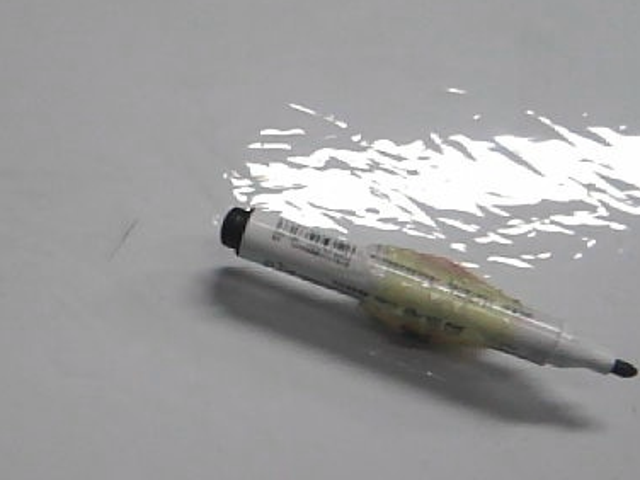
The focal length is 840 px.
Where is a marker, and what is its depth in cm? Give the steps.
Position in the image: (424, 295)
Opposite edges: (224, 224), (636, 370)
Span in the image = √((636 - 224)² + (370 - 224)²) = 437 px
Actual span ≈ 13.0 cm
Depth = focal length · actual span / span in the image = 840 · 13.0 / 437 = 25.0 cm
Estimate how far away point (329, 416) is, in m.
0.263
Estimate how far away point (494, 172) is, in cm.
29.4
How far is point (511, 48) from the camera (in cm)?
31.2
